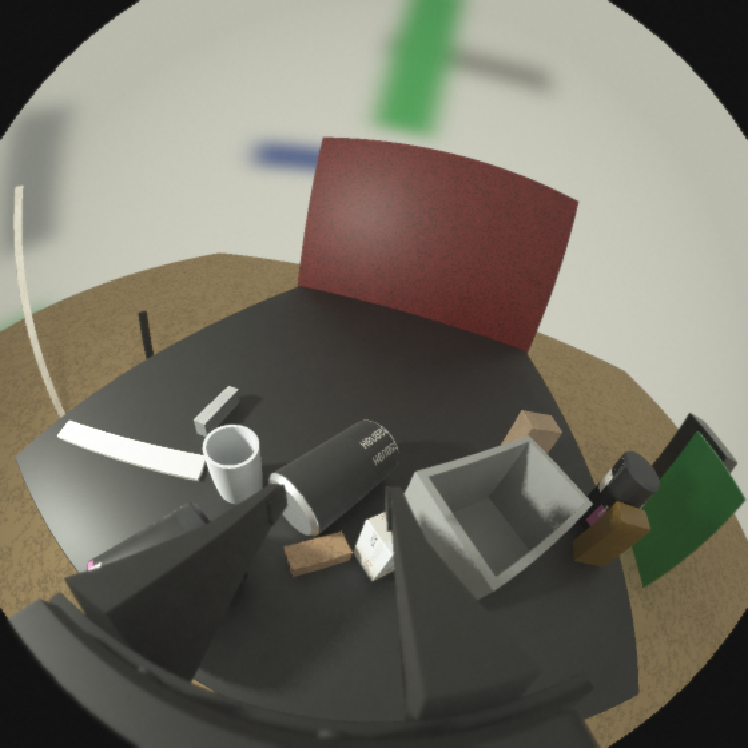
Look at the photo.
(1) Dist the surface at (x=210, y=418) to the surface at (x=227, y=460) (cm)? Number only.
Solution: 7
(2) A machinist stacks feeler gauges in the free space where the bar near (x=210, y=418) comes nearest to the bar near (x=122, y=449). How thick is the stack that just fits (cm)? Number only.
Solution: 3
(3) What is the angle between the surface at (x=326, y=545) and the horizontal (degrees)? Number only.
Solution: 0
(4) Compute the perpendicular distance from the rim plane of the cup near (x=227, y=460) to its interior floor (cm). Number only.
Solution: 6
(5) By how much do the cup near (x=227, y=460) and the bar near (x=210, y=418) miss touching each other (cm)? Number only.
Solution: 6
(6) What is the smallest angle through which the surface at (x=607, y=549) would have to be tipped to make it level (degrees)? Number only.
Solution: 90
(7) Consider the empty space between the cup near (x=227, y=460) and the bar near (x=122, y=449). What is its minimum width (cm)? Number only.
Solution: 2
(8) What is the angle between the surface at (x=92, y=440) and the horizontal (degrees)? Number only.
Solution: 1
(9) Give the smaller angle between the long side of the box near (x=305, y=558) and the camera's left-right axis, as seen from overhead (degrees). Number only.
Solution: 27
